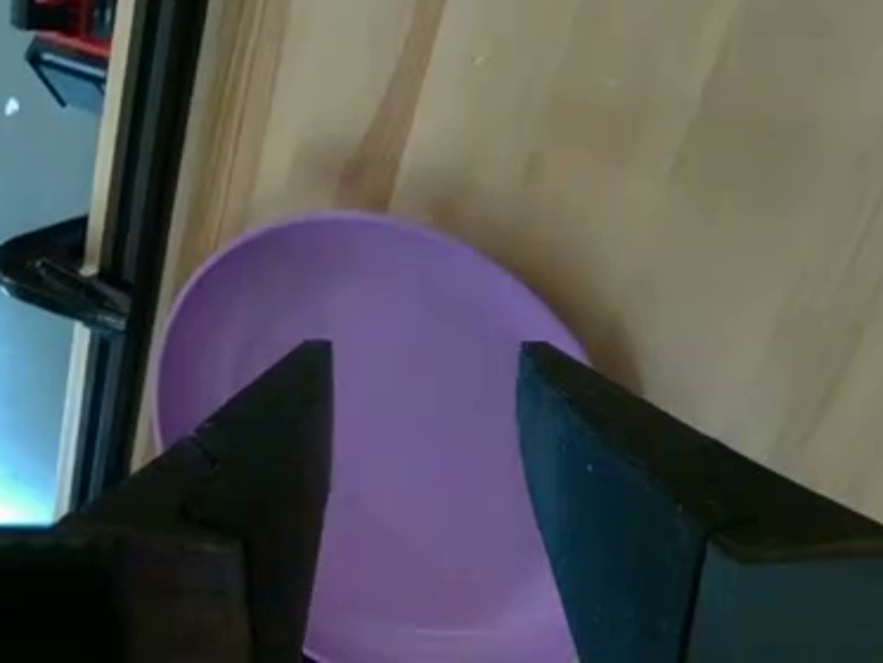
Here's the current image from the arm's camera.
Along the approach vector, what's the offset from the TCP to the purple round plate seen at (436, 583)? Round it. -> about 0.15 meters
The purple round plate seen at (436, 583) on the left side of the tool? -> nope
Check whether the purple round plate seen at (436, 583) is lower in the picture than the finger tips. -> yep
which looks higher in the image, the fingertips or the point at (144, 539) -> the fingertips
